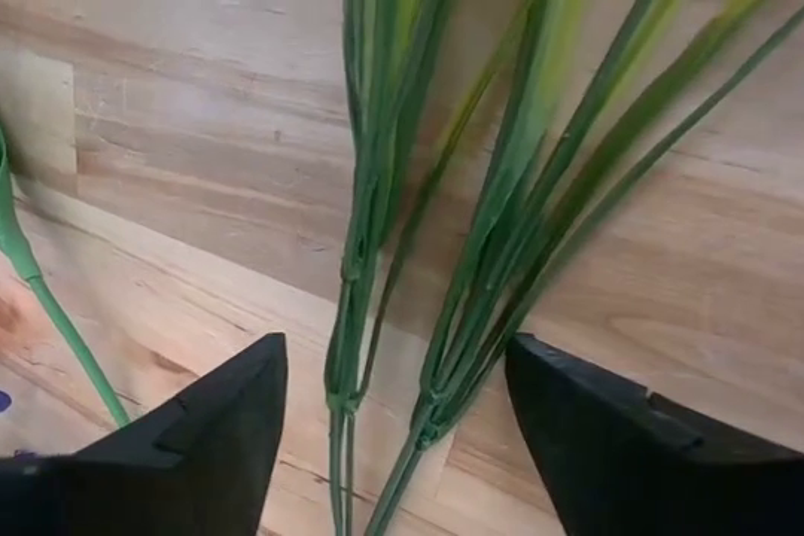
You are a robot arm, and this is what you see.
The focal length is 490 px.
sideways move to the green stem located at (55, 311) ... Left 10 cm.
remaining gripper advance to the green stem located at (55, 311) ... 3 cm.
